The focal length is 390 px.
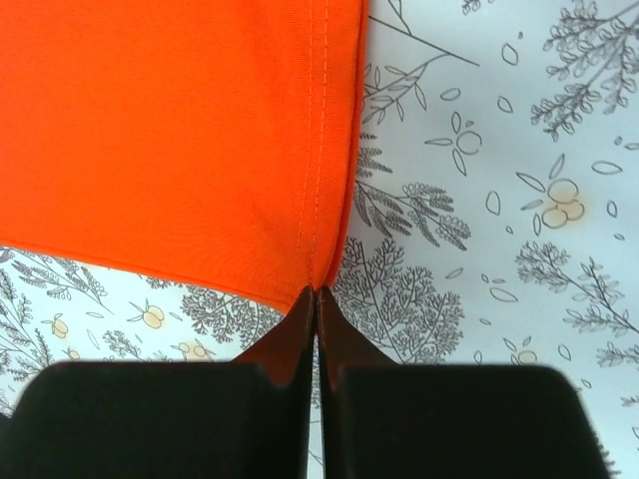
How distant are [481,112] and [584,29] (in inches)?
1.39

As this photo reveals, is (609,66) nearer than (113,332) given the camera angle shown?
Yes

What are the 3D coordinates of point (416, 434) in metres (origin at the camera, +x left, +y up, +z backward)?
(-0.007, -0.015, -0.030)

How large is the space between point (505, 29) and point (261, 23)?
0.08 meters

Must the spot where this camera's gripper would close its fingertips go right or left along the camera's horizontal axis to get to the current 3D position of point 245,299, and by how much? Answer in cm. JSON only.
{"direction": "left", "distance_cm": 3.4}

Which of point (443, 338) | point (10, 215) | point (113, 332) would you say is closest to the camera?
point (443, 338)

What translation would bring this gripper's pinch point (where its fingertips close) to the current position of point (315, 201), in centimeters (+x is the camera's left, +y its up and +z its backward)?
(0.1, 3.6, -0.6)

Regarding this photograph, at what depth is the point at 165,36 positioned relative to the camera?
145 millimetres

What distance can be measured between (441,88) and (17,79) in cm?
17.4

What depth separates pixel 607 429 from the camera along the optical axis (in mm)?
168

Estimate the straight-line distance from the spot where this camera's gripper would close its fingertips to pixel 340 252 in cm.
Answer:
2.3

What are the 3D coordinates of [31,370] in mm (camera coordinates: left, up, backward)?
(187, -82, -251)

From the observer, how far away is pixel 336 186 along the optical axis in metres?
0.15

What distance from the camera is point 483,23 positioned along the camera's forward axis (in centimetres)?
12.2

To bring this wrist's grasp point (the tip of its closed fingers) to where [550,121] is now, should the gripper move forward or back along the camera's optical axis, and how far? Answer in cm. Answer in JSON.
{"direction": "back", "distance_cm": 2.1}

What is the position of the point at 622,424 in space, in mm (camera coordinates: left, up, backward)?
(-129, -77, -166)

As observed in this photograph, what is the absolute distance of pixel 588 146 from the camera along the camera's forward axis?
0.421 feet

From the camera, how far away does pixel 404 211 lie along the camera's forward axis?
0.15m

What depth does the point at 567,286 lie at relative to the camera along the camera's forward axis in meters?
0.15

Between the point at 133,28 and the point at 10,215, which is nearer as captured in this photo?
the point at 133,28

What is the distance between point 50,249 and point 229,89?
0.13 metres

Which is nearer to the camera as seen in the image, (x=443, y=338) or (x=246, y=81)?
(x=246, y=81)

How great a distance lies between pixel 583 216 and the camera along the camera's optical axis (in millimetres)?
137

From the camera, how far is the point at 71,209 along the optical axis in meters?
0.18

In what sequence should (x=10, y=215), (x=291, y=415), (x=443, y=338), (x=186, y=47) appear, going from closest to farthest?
(x=291, y=415)
(x=186, y=47)
(x=443, y=338)
(x=10, y=215)

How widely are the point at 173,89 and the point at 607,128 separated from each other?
154 millimetres

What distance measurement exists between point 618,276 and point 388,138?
98 mm
